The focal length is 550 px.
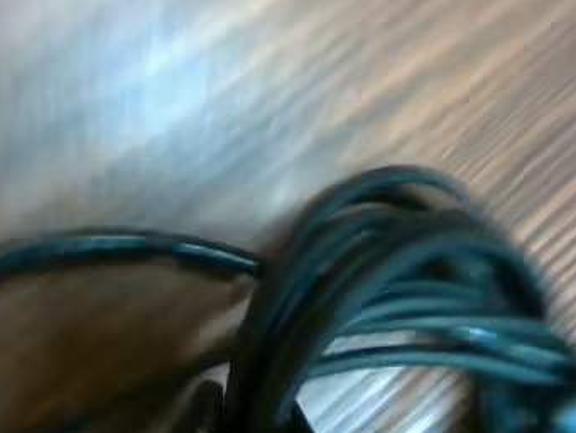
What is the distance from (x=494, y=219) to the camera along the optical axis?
13.7 cm

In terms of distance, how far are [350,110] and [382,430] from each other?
74 mm

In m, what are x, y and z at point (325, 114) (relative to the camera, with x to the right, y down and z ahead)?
(0.008, -0.023, 0.127)

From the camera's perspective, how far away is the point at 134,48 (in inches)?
4.57

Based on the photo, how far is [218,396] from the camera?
0.298 ft

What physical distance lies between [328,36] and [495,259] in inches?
2.48

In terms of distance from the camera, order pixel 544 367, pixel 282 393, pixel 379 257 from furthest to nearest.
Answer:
pixel 544 367 > pixel 379 257 > pixel 282 393

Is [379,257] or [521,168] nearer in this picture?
[379,257]

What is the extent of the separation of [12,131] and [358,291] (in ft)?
0.253

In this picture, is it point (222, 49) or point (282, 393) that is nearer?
point (282, 393)

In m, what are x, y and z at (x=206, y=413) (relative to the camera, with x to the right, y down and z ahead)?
(-0.012, 0.029, 0.079)

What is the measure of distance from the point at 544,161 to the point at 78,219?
113mm

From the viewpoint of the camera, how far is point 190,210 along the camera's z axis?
11.9 centimetres

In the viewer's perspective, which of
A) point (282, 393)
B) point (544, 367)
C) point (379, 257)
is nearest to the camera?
point (282, 393)

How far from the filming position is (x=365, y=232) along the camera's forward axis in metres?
0.124

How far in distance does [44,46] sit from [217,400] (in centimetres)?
8.0

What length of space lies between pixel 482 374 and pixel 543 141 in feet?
0.196

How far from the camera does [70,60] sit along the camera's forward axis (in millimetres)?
113

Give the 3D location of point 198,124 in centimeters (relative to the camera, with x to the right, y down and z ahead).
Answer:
(-2.0, -2.0, 11.9)

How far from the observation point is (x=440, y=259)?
0.394 ft

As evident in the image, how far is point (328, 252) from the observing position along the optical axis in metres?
0.113

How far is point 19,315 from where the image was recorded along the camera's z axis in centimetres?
10.9
